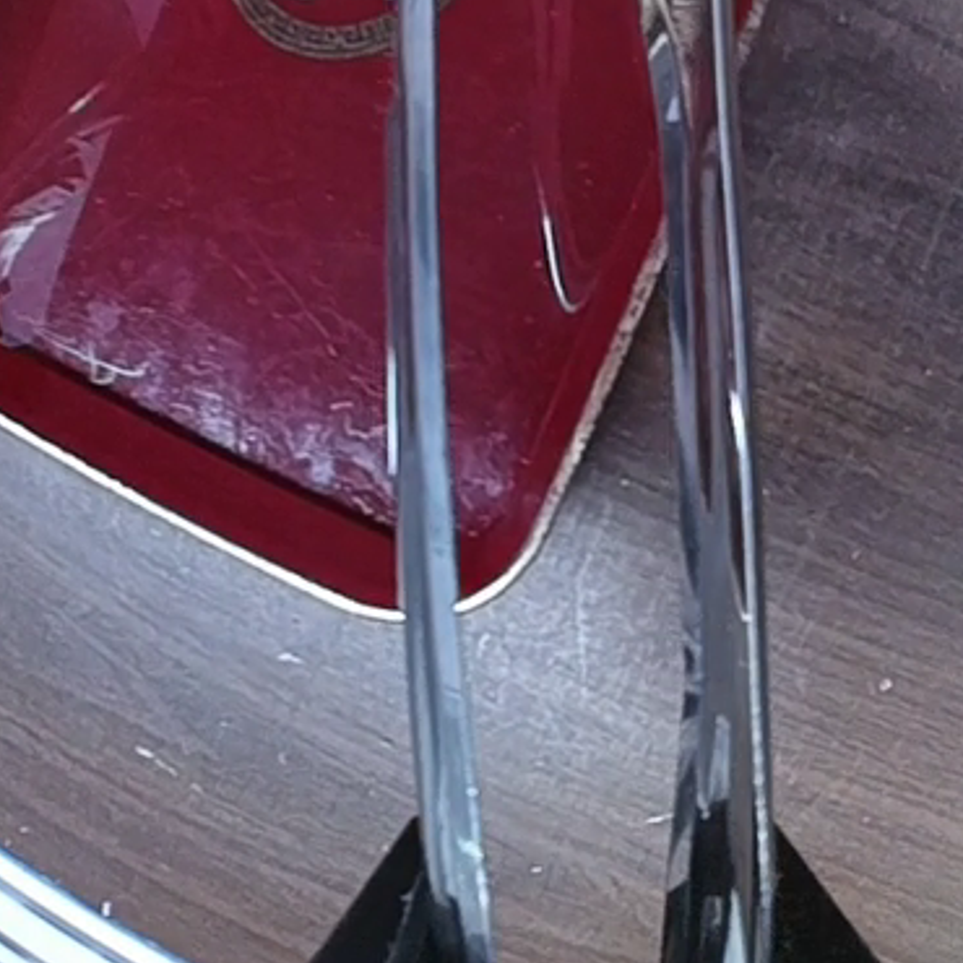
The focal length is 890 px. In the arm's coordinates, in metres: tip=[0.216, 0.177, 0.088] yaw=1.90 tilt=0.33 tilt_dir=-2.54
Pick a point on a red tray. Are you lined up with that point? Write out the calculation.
Red tray: pixel (134, 230)
Going straight down, the gripper lands at: (627, 614)
Gap right in the image ≈ -0.102 m
Gap up in the image ≈ 0.080 m
Image right, in the arm's axes = (cos(yaw), sin(yaw)) = (cos(1.90), sin(1.90)) = (-0.323, 0.946)
Image up, in the arm's axes = (-sin(yaw), cos(yaw)) = (-0.946, -0.323)
Move = gap right × image right + gap up × image up = -0.102 × (-0.323, 0.946) + 0.080 × (-0.946, -0.323) = (-0.043, -0.122) m
New position = tip + move = (0.216, 0.177) + (-0.043, -0.122) = (0.173, 0.055) m
Length of the move = √((-0.043)² + (-0.122)²) = 0.129 m
Lined up (within 0.02 m)? 0.129 ≥ 0.02, so no
